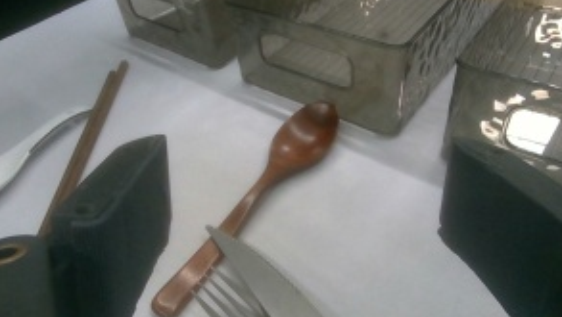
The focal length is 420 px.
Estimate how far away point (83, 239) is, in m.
0.062
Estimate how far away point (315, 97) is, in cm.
32.3
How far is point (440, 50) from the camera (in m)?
0.309
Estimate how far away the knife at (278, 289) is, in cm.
20.4
